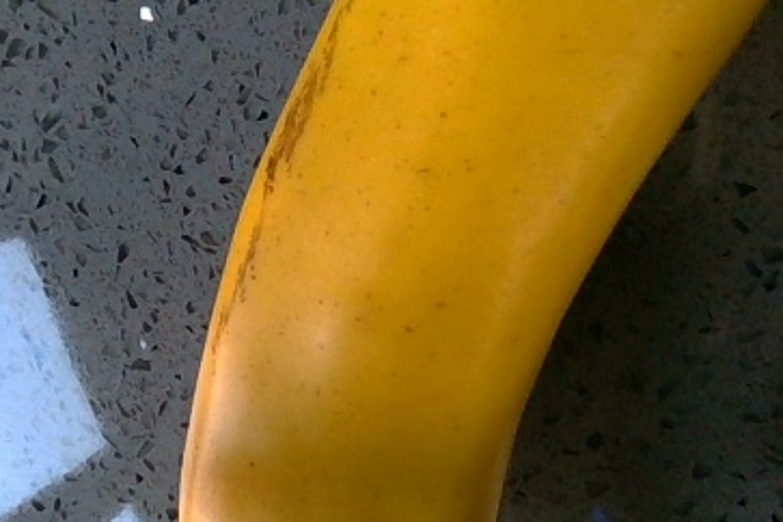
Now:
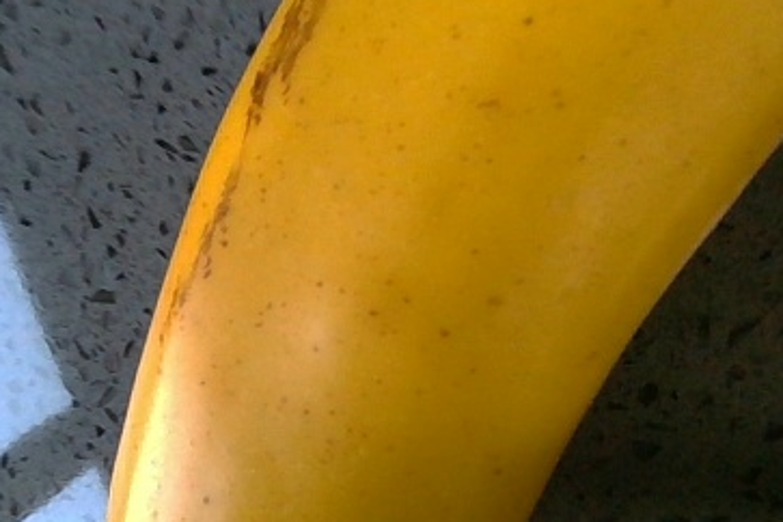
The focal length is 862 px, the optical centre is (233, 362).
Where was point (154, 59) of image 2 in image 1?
[179, 171]
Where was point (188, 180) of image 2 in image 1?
[209, 268]
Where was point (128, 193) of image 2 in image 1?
[160, 279]
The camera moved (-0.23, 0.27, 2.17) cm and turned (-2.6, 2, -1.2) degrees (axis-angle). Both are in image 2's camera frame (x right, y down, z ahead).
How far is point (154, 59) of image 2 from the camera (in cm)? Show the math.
In image 1: (179, 171)
Lens distortion: small
Without the rotation = (179, 171) rotated by (2.6, -2, 1.2) degrees = (152, 128)
Parallax in y = 128 − 59 = 69 px
Pixels from centre = 128 − 362 = -234 px
Depth = (focal length × move down − pixels from centre × move ahead) / parallax = (862 × 0.27 − (-234) × 2.17) / 69 = (232.74 − (-507.78)) / 69 = 740.52 / 69 = 10.7 cm
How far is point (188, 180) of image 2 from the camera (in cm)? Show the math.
In image 1: (209, 268)
Lens distortion: small
Without the rotation = (209, 268) rotated by (2.6, -2, 1.2) degrees = (181, 227)
Parallax in y = 227 − 180 = 47 px
Pixels from centre = 227 − 362 = -135 px
Depth = (focal length × move down − pixels from centre × move ahead) / parallax = (862 × 0.27 − (-135) × 2.17) / 47 = (232.74 − (-292.95)) / 47 = 525.69 / 47 = 11.2 cm
